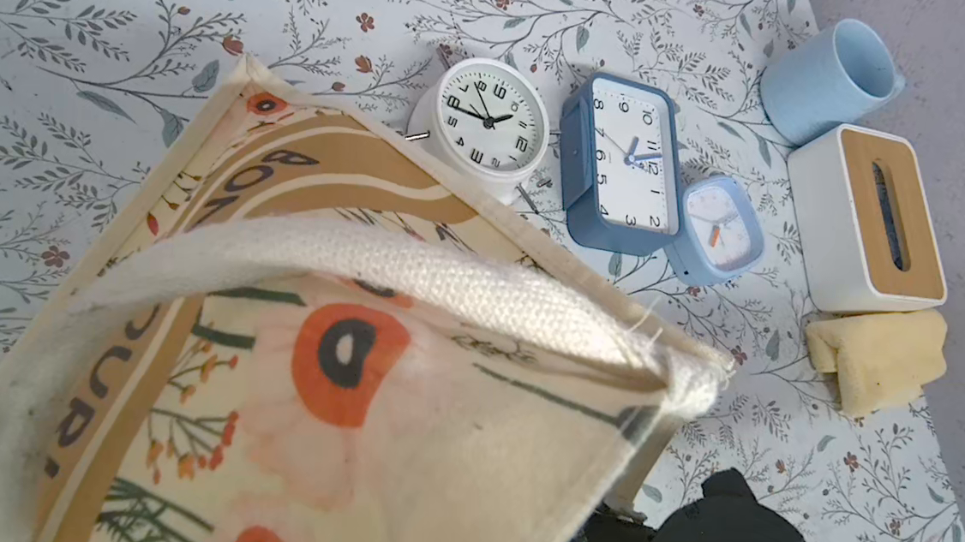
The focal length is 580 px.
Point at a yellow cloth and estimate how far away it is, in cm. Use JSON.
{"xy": [882, 352], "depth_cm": 58.6}
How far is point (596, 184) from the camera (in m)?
0.481
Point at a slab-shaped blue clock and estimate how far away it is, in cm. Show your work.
Pixel: (619, 149)
Opposite edges: (618, 77), (621, 252)
Span in pixels = √((621 - 618)² + (252 - 77)²) = 175 px
Actual span ≈ 14.6 cm
Distance from the camera = focal length · actual span / span in pixels = 580 · 14.6 / 175 = 48.4 cm
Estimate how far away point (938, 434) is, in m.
0.690
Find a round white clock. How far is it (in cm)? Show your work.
Pixel: (482, 116)
Opposite edges: (433, 85), (543, 158)
Span in pixels = √((543 - 433)² + (158 - 85)²) = 132 px
Actual span ≈ 10.1 cm
Distance from the camera = focal length · actual span / span in pixels = 580 · 10.1 / 132 = 44.4 cm
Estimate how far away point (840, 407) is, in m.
0.581
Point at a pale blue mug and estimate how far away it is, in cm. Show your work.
Pixel: (836, 77)
Opposite edges: (769, 118), (886, 47)
Span in pixels = √((886 - 769)² + (118 - 47)²) = 137 px
Actual span ≈ 15.0 cm
Distance from the camera = focal length · actual span / span in pixels = 580 · 15.0 / 137 = 63.5 cm
